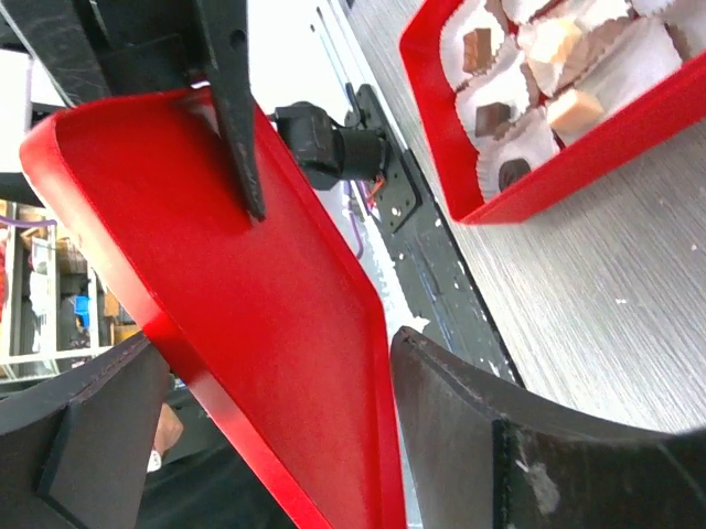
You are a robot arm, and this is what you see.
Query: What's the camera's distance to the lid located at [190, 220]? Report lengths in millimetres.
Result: 174
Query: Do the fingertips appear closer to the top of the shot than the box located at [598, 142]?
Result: no
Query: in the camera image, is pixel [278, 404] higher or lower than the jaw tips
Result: lower
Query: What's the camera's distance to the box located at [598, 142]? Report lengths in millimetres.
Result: 287
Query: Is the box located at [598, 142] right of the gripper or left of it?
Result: right
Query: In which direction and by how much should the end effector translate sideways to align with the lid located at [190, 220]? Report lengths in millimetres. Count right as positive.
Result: -32
